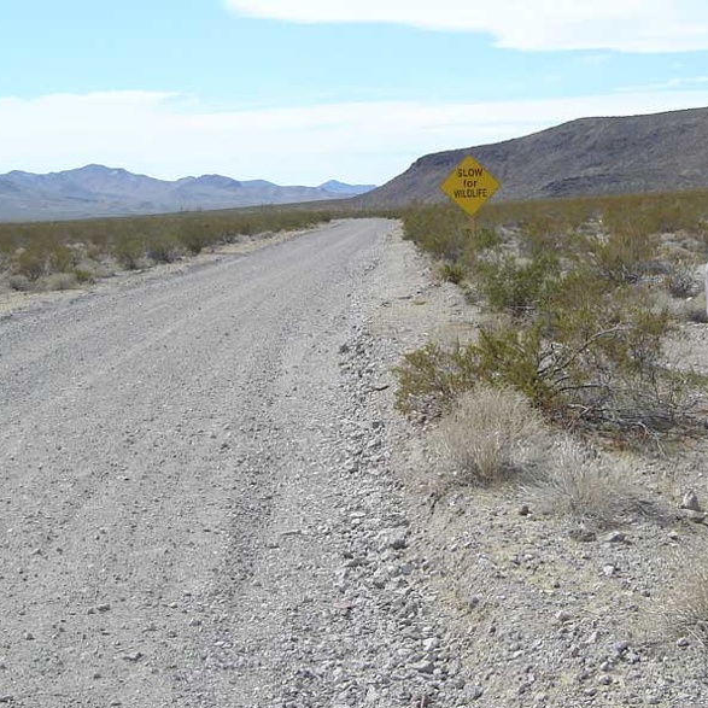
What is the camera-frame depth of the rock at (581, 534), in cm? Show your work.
Edge pixels: (567, 534), (595, 534)
Actual size across the line of sight ≈ 16.1 cm
Apparent size = 595 - 567 = 28 px
Focal length ≈ 1040 px
Distance from the camera = focal length · actual size / apparent size = 1040 · 16.1 / 28 = 598.0 cm
